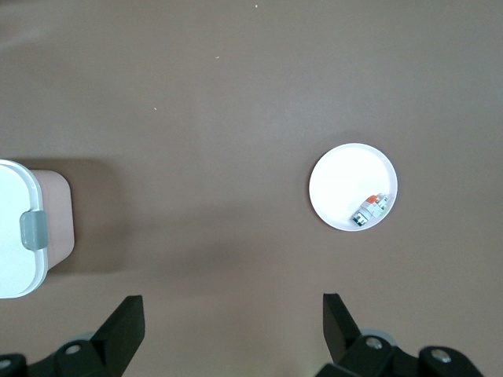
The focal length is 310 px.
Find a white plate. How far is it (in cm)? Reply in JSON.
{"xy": [339, 184], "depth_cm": 64.5}
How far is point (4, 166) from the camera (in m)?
0.50
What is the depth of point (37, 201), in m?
0.51
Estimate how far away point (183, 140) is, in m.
0.64
